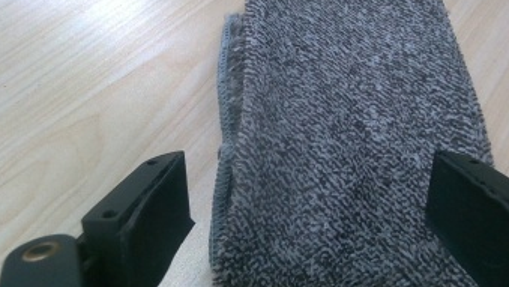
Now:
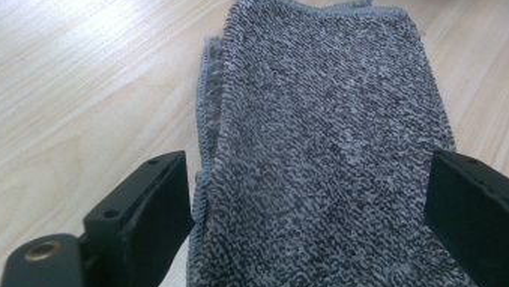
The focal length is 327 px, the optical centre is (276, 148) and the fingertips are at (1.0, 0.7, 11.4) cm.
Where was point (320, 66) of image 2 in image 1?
[343, 43]
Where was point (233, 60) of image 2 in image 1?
[255, 36]
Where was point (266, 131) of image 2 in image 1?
[289, 107]
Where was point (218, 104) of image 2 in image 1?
[240, 80]
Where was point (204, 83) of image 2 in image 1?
[226, 59]
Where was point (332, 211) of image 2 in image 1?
[358, 188]
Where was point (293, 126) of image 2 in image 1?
[317, 102]
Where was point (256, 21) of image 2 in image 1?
out of view
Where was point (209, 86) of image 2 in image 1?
[230, 62]
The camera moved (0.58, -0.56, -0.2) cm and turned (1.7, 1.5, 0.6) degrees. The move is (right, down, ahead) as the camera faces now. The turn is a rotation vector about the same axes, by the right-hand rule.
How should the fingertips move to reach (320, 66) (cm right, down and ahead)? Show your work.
Same point in image 1: (343, 43)
Lens distortion: small
Without the rotation = (343, 43) rotated by (-1.7, -1.5, -0.6) degrees = (333, 53)
Disparity in x = 333 - 320 = 13 px
Pixels from centre = 333 - 276 = 57 px
Depth = (focal length * move right - pixels from centre * move ahead) / disparity = (327 * 0.58 - 57 * (-0.2)) / 13 = (189.66 - (-11.4)) / 13 = 201.06 / 13 = 15.5 cm
Right of the camera = (x - centre x) * depth / focal length = (320 - 276) * 15.5 / 327 = 2.1 cm
Down from the camera = (y - centre y) * depth / focal length = (66 - 148) * 15.5 / 327 = -3.9 cm
Offset = (right, down, depth) - fingertips = (2.1, -3.9, 15.5) - (1.0, 0.7, 11.4) = (1.1, -4.6, 4.1) cm
Is that point where the fingertips would close? no
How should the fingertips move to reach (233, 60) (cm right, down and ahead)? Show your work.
Same point in image 1: (255, 36)
Lens distortion: small
Without the rotation = (255, 36) rotated by (-1.7, -1.5, -0.6) degrees = (246, 47)
Disparity in x = 246 - 233 = 13 px
Pixels from centre = 246 - 276 = -30 px
Depth = (focal length * move right - pixels from centre * move ahead) / disparity = (327 * 0.58 - (-30) * (-0.2)) / 13 = (189.66 - 6) / 13 = 183.66 / 13 = 14.1 cm
Right of the camera = (x - centre x) * depth / focal length = (233 - 276) * 14.1 / 327 = -1.9 cm
Down from the camera = (y - centre y) * depth / focal length = (60 - 148) * 14.1 / 327 = -3.8 cm
Offset = (right, down, depth) - fingertips = (-1.9, -3.8, 14.1) - (1.0, 0.7, 11.4) = (-2.9, -4.5, 2.7) cm
Is that point where the fingertips would close? no
